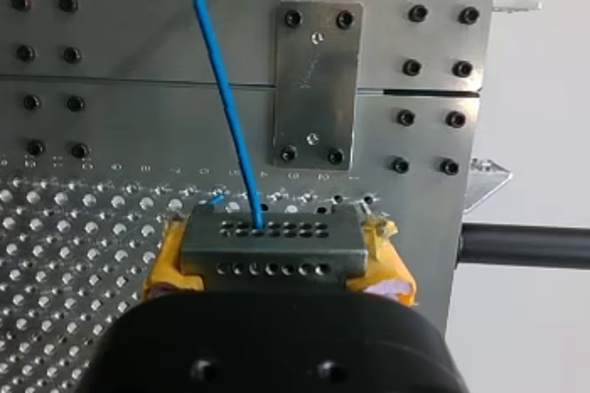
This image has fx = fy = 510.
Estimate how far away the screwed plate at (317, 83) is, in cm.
33.2
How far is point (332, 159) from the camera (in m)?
0.343
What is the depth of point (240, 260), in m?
0.118
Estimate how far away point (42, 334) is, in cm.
39.2
